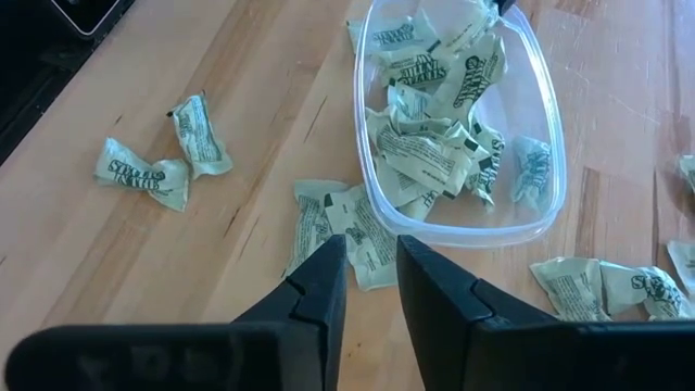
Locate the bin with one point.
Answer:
(548, 130)

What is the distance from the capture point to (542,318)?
0.200 feet

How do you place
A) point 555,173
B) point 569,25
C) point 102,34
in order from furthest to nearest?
point 569,25, point 102,34, point 555,173

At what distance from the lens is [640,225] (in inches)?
8.12

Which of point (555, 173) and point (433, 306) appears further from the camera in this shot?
point (555, 173)

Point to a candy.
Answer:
(350, 232)

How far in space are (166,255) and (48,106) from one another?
124 mm

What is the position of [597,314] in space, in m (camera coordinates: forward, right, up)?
(0.178, 0.128, -0.061)

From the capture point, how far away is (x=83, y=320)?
17.1 cm

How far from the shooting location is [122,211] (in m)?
0.19

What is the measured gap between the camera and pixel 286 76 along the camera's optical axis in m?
0.23

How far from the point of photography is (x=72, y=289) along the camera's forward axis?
0.18m

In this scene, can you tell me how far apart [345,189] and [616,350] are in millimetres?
164

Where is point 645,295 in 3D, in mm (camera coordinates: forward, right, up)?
(182, 156, -53)

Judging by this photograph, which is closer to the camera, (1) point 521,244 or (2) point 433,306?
(2) point 433,306

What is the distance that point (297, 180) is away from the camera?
0.20 meters

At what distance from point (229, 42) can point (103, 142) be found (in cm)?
10.1

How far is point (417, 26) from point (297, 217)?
0.16 m

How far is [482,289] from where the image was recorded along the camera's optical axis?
0.07 m
